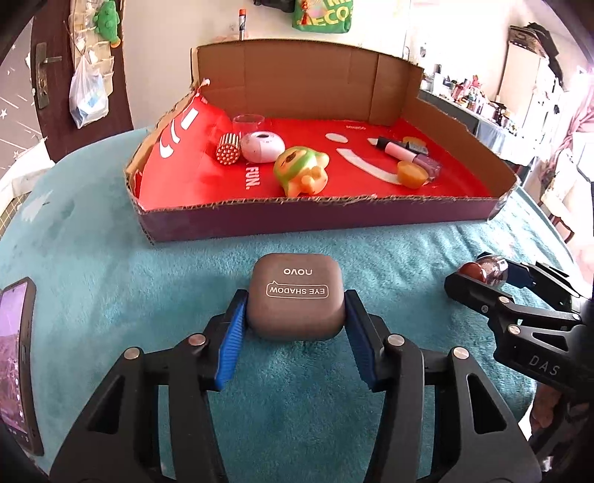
camera to point 333,46 distance pls
(Unit: centimetres)
Answer: About 25.5 centimetres.
Say the depth of the compact. (Unit: centimetres)
Answer: About 10.6 centimetres.
Point to any box, then give the depth in centimetres.
Answer: 316,219, 15.4 centimetres
Quick one: depth of point 149,264, in centimetres?
Answer: About 13.9 centimetres.
Give the depth of the toy at 300,169 relative to the camera. (Unit: centimetres)
Answer: About 17.2 centimetres.
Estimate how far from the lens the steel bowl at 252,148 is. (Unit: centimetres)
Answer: Steel bowl not found.
